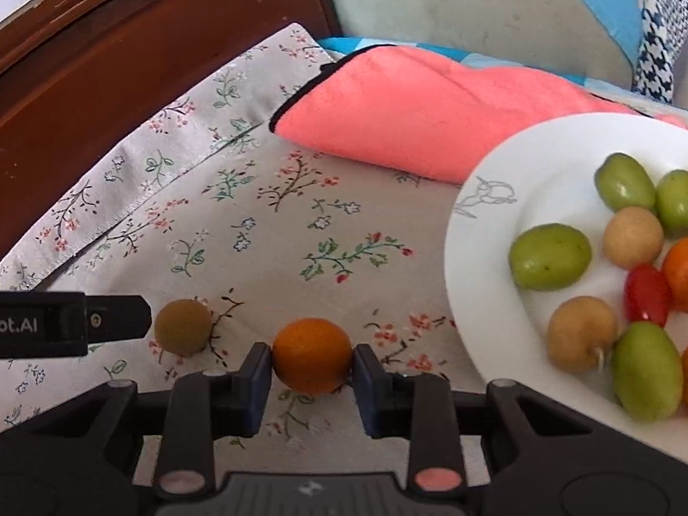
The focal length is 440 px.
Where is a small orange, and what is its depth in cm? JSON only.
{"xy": [313, 356], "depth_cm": 13.7}
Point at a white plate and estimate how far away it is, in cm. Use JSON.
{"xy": [491, 221], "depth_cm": 19.0}
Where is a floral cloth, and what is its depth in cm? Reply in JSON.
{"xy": [257, 221], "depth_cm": 26.2}
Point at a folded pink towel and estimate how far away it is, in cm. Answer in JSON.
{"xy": [432, 116], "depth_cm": 24.4}
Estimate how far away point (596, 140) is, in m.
0.201
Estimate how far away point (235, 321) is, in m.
0.217
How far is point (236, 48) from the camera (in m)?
0.381
